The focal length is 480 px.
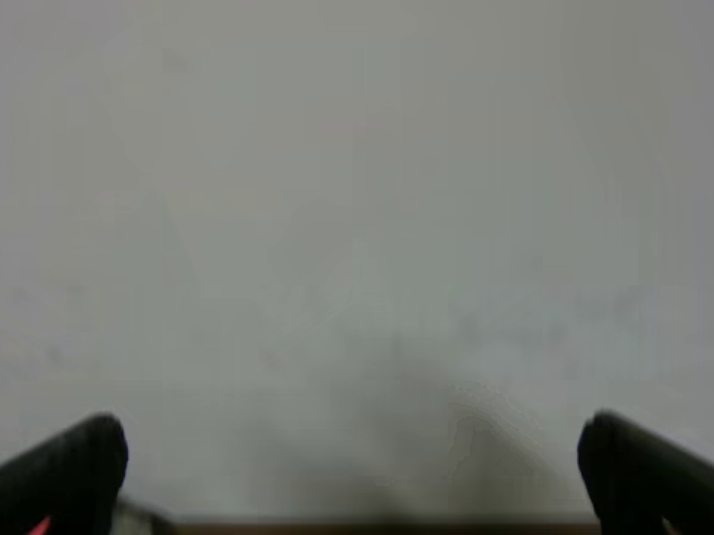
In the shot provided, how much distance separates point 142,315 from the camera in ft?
0.830

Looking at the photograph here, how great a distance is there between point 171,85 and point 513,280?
169 millimetres

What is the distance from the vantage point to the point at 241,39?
0.606 ft

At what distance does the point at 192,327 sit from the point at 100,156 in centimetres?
9.4

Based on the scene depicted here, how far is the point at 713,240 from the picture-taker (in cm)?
20.3

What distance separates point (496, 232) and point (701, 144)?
8.3cm

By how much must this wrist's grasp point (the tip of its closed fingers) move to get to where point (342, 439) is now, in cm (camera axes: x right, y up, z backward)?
(-0.7, -6.7, -18.7)

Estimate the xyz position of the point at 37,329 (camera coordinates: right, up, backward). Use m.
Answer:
(-0.177, -0.034, -0.265)

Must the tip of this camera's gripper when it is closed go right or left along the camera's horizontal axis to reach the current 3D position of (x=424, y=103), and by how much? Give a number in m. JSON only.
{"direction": "right", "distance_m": 0.027}

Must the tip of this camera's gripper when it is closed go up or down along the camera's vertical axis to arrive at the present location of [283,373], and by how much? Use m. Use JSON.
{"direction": "down", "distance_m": 0.024}

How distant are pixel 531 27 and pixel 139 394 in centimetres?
27.2

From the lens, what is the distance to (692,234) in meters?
0.202

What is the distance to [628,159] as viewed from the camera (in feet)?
0.625

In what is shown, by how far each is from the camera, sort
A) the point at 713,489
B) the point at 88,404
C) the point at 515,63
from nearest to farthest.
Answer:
1. the point at 713,489
2. the point at 515,63
3. the point at 88,404

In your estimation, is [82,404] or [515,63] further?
[82,404]

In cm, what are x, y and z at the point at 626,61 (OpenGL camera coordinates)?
(9.8, 7.5, -17.4)

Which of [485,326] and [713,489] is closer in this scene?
[713,489]

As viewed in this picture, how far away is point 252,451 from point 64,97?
215 mm

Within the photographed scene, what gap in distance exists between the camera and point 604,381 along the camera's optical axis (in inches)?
9.62

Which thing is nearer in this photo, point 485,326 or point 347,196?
point 347,196

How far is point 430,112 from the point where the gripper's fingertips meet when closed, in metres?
0.137

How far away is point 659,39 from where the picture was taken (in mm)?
170

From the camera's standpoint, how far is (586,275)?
0.711 feet

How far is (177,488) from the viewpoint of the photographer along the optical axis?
1.054 feet

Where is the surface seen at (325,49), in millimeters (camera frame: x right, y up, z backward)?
(-12, 83, -183)

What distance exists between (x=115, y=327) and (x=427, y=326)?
16.6 centimetres

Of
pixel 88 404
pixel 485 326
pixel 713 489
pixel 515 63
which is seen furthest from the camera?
pixel 88 404
